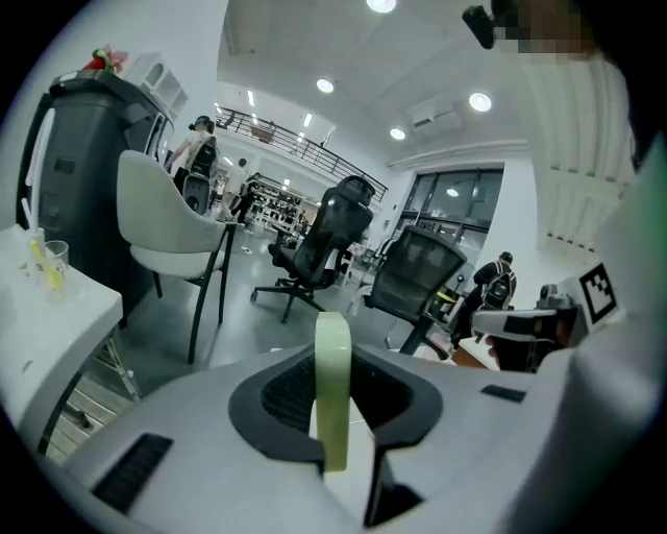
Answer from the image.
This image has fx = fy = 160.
### Which sits further from the lens, point (x=186, y=276) or point (x=194, y=216)?
That would be point (x=186, y=276).

### Which sits further from the lens, point (x=468, y=265) or point (x=305, y=296)?
That would be point (x=468, y=265).

### Which sits further from the lens, point (x=412, y=242) or point (x=469, y=246)?
That would be point (x=469, y=246).

### Next, the distance between point (x=194, y=216) and point (x=468, y=265). Roughly is fine.
It comes to 5.0m.

### Point (x=231, y=257) closer than 0.9m to the lens? Reply YES or NO.
NO.

